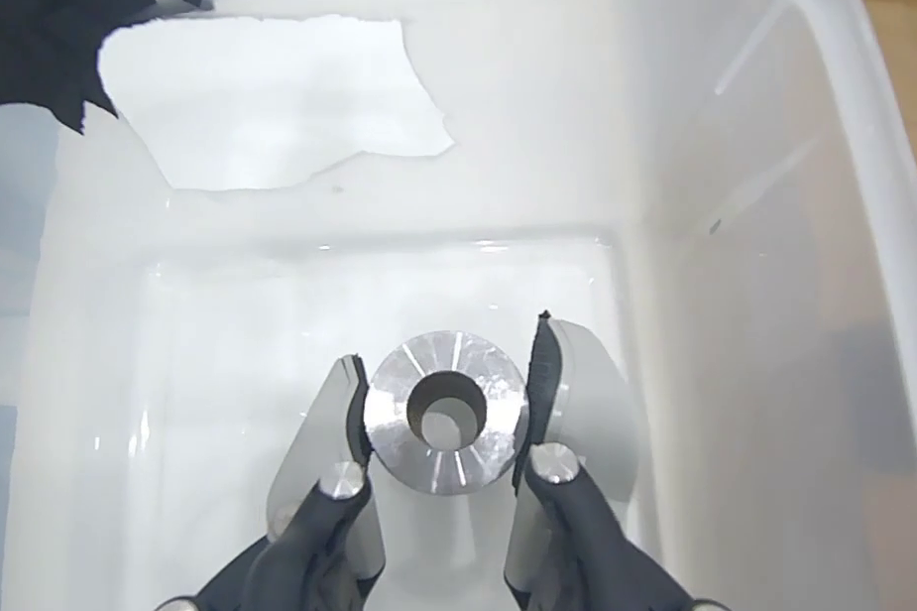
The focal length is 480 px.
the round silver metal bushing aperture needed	3.6cm.
